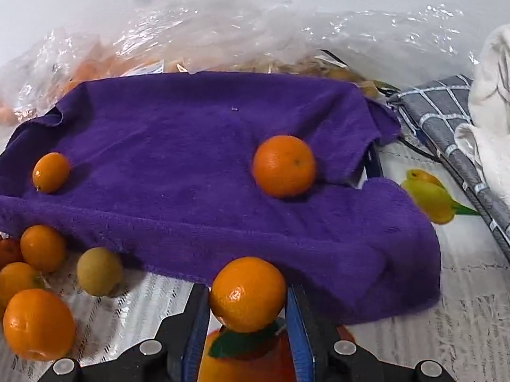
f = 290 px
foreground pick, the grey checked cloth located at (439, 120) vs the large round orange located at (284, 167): large round orange
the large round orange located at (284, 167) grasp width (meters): 0.041
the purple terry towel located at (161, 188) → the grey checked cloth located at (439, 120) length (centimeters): 25.1
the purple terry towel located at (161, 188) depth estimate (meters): 0.206
